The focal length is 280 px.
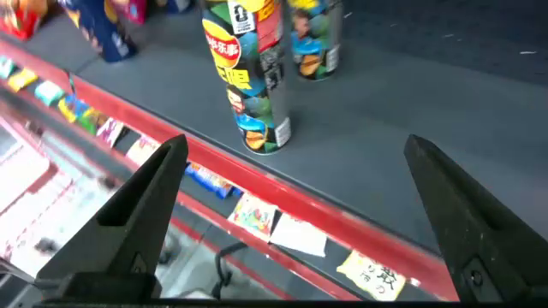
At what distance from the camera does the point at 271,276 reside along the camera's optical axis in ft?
3.472

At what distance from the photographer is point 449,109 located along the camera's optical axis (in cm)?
38.2

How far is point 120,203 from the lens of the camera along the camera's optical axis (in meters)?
0.084

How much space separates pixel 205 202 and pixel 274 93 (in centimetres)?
59.5

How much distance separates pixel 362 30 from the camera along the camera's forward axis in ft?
1.524

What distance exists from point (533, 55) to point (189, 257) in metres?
1.260

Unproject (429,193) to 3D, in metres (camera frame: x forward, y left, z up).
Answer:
(0.102, -0.057, -0.015)

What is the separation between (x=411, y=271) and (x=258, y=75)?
0.252 meters

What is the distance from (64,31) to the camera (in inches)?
25.46

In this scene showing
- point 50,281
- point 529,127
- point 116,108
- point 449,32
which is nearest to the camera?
point 50,281

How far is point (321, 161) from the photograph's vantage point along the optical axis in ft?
1.145

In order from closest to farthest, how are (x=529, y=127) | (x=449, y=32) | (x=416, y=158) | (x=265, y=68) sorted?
(x=416, y=158) → (x=265, y=68) → (x=529, y=127) → (x=449, y=32)

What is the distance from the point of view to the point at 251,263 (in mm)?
1098

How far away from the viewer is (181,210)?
4.149 ft

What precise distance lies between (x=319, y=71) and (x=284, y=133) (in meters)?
0.134

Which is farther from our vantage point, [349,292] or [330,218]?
[349,292]

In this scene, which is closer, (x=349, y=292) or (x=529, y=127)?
(x=529, y=127)

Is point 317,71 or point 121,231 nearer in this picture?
point 121,231

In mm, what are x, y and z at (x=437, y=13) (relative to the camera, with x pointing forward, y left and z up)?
(405, -236, 199)

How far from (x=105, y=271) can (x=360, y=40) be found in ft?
1.648

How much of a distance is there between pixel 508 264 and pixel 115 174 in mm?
1611

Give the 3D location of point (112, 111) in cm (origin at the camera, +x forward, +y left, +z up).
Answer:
(50.0, 28.2, 7.1)

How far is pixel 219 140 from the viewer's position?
397mm
